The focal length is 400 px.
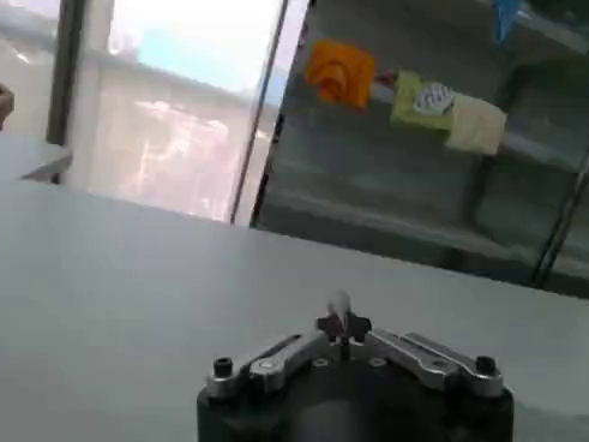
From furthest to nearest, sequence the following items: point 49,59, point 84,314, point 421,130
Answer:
point 49,59 → point 421,130 → point 84,314

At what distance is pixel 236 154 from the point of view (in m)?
1.646

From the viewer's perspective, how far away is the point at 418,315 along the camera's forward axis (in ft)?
1.494

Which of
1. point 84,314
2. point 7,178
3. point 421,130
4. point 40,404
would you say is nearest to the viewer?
point 40,404

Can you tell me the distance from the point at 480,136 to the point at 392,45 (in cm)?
51.2

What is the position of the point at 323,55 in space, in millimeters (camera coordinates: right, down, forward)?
(77, -430, 1032)

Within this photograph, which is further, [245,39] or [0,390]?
[245,39]

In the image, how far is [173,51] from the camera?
151.8cm

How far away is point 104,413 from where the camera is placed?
218mm

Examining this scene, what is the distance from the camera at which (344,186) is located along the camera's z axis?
1.461m

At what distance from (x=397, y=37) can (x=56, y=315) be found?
1467mm

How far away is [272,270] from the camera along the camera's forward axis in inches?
18.03

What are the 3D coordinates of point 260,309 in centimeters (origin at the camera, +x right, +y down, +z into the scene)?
(-3.0, 8.2, 36.8)

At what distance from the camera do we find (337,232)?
156.4 cm

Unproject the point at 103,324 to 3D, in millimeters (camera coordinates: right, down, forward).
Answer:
(-135, 74, 288)

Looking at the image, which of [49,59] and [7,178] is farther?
[49,59]

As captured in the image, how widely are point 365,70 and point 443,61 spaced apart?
60.1 centimetres

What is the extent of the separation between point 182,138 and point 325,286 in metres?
1.309

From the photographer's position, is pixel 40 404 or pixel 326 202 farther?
pixel 326 202

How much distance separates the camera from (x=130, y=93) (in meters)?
1.549

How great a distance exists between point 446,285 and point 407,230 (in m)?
0.643

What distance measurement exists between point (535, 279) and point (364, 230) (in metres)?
0.630

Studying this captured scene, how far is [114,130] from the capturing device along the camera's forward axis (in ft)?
5.192
